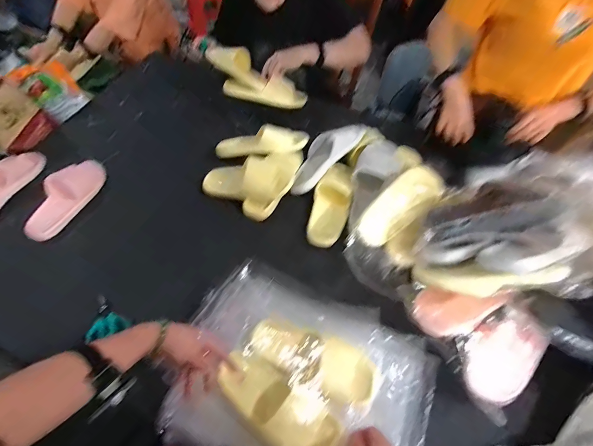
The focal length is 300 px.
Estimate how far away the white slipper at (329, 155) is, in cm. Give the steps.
Opposite edges: (290, 193), (359, 124)
Physical size across the line of sight: about 27.3 cm
Size in the image = sqrt((359 - 290)^2 + (193 - 124)^2) = 98 px
Distance from the camera = focal length * physical size / size in the image = 300 * 27.3 / 98 = 83.6 cm
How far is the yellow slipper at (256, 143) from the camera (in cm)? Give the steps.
Opposite edges: (215, 146), (309, 138)
Physical size across the line of sight: about 26.9 cm
Size in the image = sqrt((309 - 215)^2 + (146 - 138)^2) = 94 px
Distance from the camera = focal length * physical size / size in the image = 300 * 26.9 / 94 = 85.9 cm
